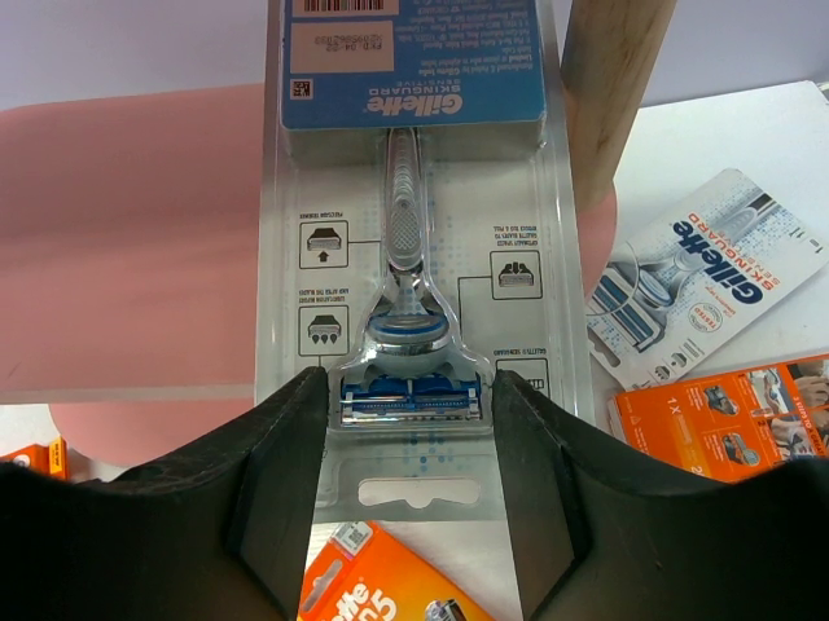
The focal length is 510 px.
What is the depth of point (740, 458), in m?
0.315
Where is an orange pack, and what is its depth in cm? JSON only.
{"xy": [364, 576], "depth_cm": 31.2}
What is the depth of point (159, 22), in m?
0.377
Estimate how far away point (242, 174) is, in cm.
24.8
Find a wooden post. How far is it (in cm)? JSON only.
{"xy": [614, 35], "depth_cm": 14.9}
